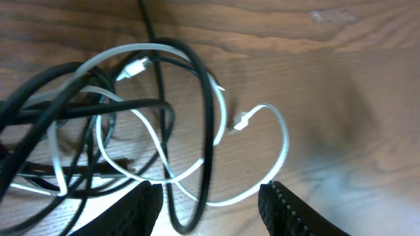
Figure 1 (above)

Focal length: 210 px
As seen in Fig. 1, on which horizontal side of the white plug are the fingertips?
right
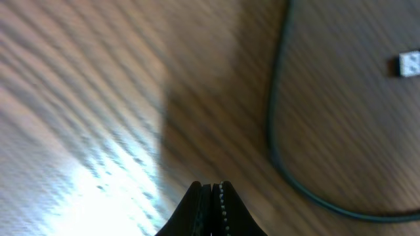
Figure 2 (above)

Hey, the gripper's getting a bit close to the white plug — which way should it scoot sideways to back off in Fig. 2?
left
